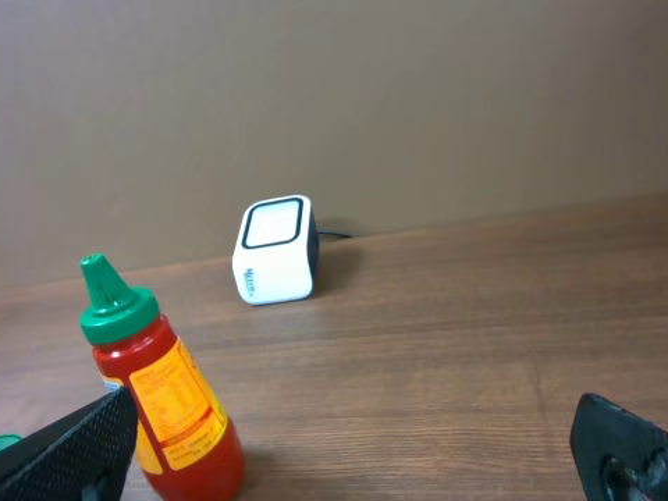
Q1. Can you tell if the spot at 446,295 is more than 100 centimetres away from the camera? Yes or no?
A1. no

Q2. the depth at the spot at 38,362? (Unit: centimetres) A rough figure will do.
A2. I'd say 53 centimetres.

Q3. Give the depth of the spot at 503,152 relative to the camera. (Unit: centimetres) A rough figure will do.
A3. The spot at 503,152 sits about 56 centimetres away.

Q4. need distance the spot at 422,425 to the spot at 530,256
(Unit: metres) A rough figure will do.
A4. 0.26 metres or so.

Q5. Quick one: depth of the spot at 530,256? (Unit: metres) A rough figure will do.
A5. About 0.49 metres.

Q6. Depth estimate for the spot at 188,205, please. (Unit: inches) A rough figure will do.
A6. Approximately 26 inches.

